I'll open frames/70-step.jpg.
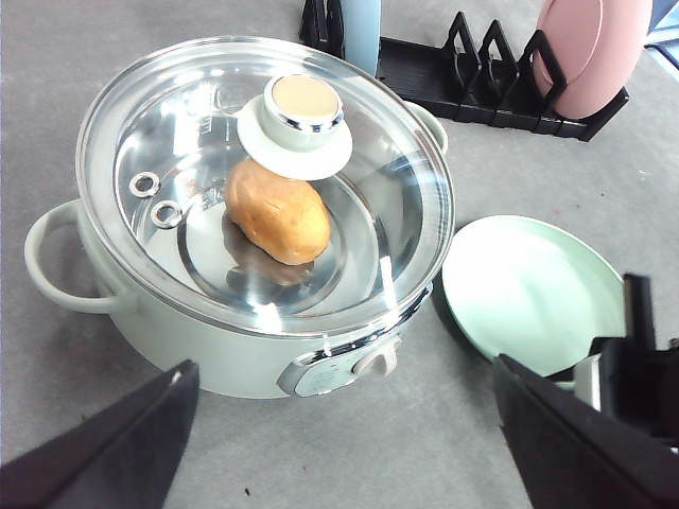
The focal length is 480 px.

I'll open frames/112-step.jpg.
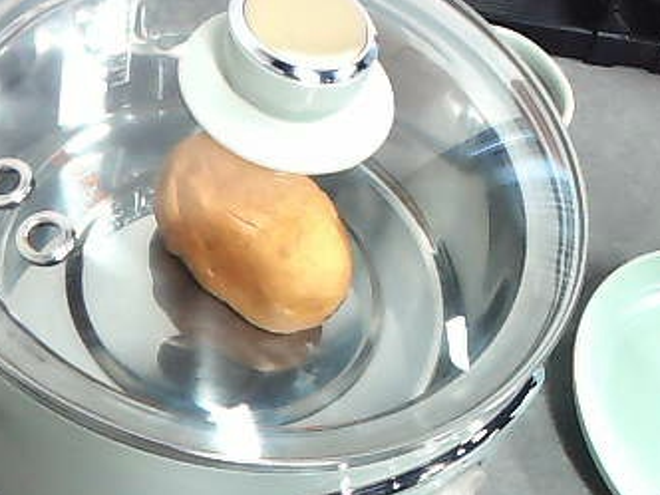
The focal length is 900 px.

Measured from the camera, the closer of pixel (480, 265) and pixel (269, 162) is pixel (269, 162).
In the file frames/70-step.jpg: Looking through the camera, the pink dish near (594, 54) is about 21.6 inches away.
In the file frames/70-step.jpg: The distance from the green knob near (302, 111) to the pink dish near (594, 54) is 17.1 inches.
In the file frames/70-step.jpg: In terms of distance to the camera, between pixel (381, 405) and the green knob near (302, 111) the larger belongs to pixel (381, 405).
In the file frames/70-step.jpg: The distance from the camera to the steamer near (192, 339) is 10.8 inches.
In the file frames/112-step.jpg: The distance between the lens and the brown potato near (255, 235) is 13.9 inches.
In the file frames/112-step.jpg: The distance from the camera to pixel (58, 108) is 14.8 inches.
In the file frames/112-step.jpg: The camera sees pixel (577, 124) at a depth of 23.0 inches.
